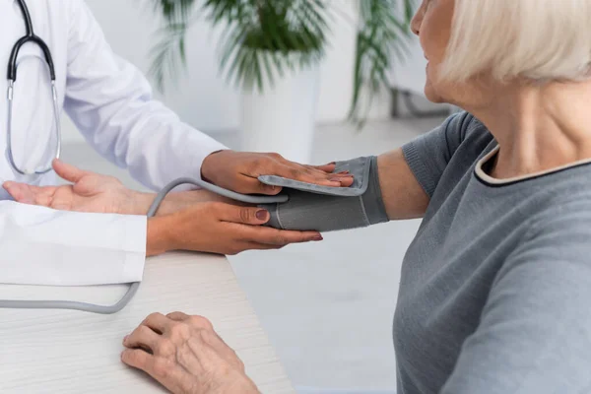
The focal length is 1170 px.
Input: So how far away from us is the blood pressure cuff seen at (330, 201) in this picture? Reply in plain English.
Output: Estimated at 1.35 meters.
